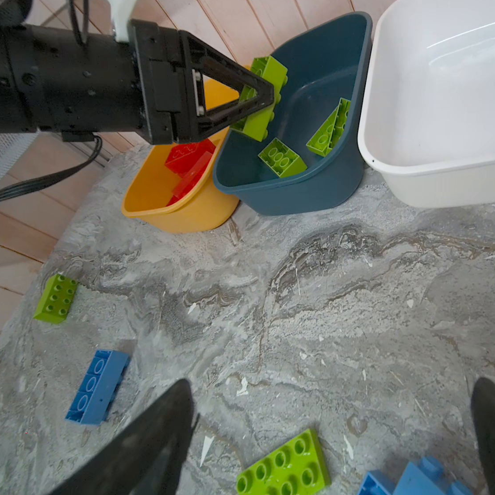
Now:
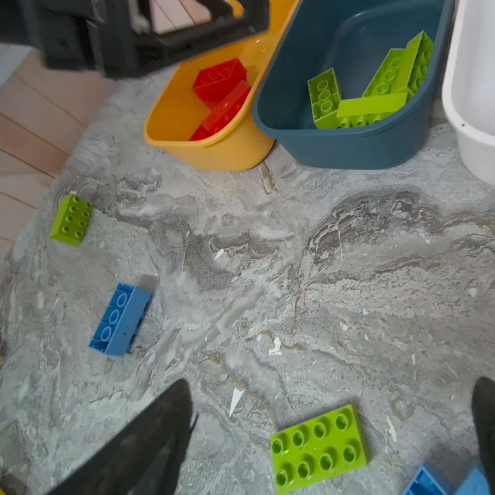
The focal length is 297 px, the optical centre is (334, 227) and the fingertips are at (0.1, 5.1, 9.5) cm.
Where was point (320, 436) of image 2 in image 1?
[281, 464]
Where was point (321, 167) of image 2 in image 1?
[280, 215]
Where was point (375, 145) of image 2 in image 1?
[318, 187]
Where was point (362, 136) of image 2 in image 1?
[301, 182]
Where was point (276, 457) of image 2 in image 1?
out of view
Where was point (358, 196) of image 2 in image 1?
[311, 235]
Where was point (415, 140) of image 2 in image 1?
[353, 179]
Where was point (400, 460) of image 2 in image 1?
[358, 476]
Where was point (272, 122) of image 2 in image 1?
[231, 182]
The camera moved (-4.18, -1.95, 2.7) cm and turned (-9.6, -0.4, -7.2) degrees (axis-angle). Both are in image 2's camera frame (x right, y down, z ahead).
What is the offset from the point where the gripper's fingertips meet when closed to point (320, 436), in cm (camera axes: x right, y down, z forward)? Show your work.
Match in image 1: (281, 464)
Lens distortion: small
Corrected for the turn = (281, 464) rotated by (9.6, 0.4, 7.2) degrees = (265, 384)
Parallax in x = 265 - 320 = -55 px
Pixels from centre = 265 - 334 = -69 px
Depth = (focal length * move right - pixels from centre * move ahead) / parallax = (297 * (-4.18) - (-69) * 2.7) / (-55) = (-1241.46 - (-186.3)) / (-55) = -1055.16 / (-55) = 19.2 cm
Right of the camera ≈ -0.9 cm
Down from the camera ≈ 12.6 cm
Offset = (right, down, depth) - fingertips = (-0.9, 12.6, 19.2) - (0.1, 5.1, 9.5) = (-1.0, 7.5, 9.7) cm
Between the fingers? no
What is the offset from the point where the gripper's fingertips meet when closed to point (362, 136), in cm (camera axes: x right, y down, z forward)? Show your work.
Match in image 1: (301, 182)
Lens distortion: small
Corrected for the turn = (301, 182) rotated by (9.6, 0.4, 7.2) degrees = (311, 126)
Parallax in x = 311 - 362 = -51 px
Pixels from centre = 311 - 334 = -23 px
Depth = (focal length * move right - pixels from centre * move ahead) / parallax = (297 * (-4.18) - (-23) * 2.7) / (-51) = (-1241.46 - (-62.1)) / (-51) = -1179.36 / (-51) = 23.1 cm
Right of the camera ≈ 2.2 cm
Down from the camera ≈ -6.6 cm
Offset = (right, down, depth) - fingertips = (2.2, -6.6, 23.1) - (0.1, 5.1, 9.5) = (2.1, -11.7, 13.6) cm
Between the fingers? no
